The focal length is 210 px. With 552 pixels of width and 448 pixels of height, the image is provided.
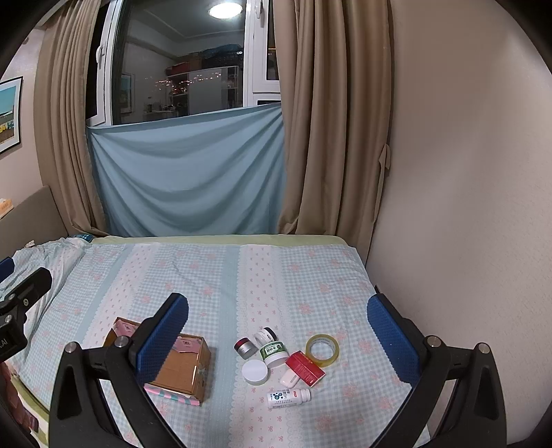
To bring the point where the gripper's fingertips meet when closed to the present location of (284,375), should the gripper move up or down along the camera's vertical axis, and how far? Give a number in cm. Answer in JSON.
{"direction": "down", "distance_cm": 35.7}

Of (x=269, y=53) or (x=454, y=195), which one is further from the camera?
(x=269, y=53)

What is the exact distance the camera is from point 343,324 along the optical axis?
0.646 meters

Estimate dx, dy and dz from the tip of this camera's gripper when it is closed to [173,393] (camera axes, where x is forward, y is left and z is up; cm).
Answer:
(23.9, 25.4, -36.3)

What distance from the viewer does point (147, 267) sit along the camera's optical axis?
0.839m

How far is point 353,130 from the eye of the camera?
2.463ft

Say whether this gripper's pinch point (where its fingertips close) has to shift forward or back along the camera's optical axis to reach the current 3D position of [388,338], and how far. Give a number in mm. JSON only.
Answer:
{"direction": "back", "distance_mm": 49}

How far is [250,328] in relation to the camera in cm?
63.8

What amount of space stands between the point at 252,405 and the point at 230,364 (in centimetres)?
14.5

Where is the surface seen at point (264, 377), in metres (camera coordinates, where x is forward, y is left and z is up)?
(0.471, 0.030, -0.387)

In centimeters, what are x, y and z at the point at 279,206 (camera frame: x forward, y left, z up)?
(120.0, -2.1, 14.7)

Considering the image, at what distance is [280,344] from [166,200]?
3.324 ft

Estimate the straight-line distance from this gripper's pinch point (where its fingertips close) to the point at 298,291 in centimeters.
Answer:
67.1

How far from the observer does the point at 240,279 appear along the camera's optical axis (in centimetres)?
81.2

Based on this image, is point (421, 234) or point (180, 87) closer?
point (421, 234)

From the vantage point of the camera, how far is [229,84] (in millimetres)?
848

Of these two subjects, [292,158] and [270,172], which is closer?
[292,158]

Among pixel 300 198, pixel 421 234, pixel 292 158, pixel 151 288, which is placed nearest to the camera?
pixel 421 234

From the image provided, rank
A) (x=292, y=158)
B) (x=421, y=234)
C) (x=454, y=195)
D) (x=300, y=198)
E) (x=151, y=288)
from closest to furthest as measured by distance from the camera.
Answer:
(x=454, y=195), (x=421, y=234), (x=151, y=288), (x=292, y=158), (x=300, y=198)

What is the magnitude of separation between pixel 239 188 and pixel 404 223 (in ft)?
2.739

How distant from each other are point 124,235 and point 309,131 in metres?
1.343

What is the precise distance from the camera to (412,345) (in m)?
0.062

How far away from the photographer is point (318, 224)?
106.2 centimetres

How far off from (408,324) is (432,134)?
2.297 feet

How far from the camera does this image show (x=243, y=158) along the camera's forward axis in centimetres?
103.1

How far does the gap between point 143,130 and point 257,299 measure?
1047 mm

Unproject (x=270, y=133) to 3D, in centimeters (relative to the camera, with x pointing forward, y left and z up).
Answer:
(95.2, 2.4, 47.7)
